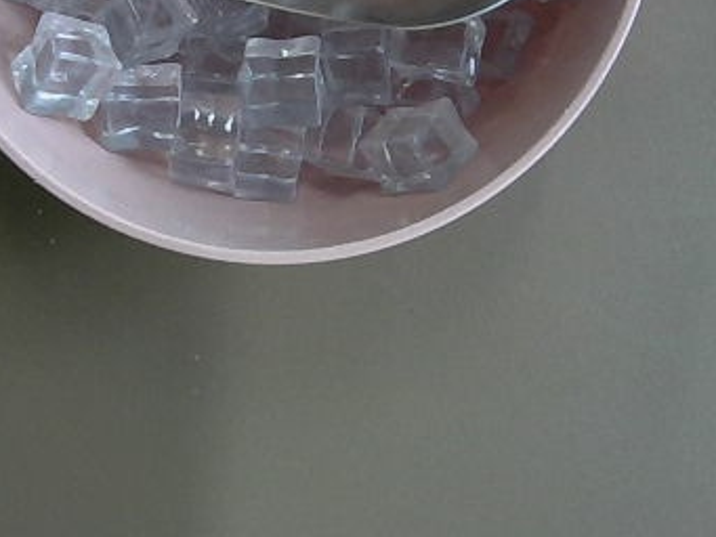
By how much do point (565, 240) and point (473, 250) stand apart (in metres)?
0.03

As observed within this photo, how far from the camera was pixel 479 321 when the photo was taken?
355 millimetres

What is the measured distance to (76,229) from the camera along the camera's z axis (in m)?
0.34

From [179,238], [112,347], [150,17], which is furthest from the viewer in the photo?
[112,347]

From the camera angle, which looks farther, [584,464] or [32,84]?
[584,464]

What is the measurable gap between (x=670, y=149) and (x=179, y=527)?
8.74 inches

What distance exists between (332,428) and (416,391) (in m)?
0.03

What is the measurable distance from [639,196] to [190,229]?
172 mm

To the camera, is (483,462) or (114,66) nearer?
(114,66)

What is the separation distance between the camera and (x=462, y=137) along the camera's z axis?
0.937 feet

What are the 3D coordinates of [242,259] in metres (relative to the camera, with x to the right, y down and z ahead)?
(-0.030, -0.002, 0.250)

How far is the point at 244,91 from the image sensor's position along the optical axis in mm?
288

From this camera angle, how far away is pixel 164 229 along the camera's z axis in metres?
0.26

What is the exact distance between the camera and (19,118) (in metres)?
0.26

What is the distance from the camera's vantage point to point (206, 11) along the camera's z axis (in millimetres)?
281

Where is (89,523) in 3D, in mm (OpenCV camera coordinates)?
(-97, 92, 354)

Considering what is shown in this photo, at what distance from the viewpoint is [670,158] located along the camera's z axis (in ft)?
1.16

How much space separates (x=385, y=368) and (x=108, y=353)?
0.10 m

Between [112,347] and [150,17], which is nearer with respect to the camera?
[150,17]

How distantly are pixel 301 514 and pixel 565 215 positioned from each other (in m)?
0.14

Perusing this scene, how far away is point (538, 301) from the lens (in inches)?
14.00

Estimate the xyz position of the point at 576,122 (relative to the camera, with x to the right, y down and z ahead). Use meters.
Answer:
(0.078, -0.052, 0.351)

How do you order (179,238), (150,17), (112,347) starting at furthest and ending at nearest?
(112,347)
(150,17)
(179,238)
